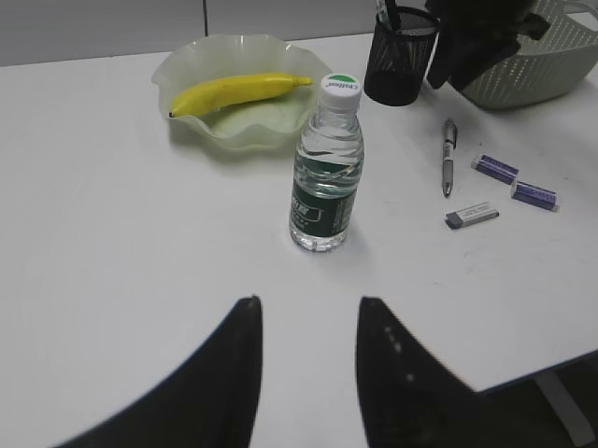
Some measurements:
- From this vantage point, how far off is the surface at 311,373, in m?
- 0.361 metres from the camera.
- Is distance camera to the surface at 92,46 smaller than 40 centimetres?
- No
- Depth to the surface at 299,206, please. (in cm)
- Approximately 40.5 centimetres.
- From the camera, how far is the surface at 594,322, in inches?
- It's roughly 16.3 inches from the lens.
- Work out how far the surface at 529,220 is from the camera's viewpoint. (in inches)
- 19.4 inches, roughly.
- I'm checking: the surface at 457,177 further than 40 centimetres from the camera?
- Yes
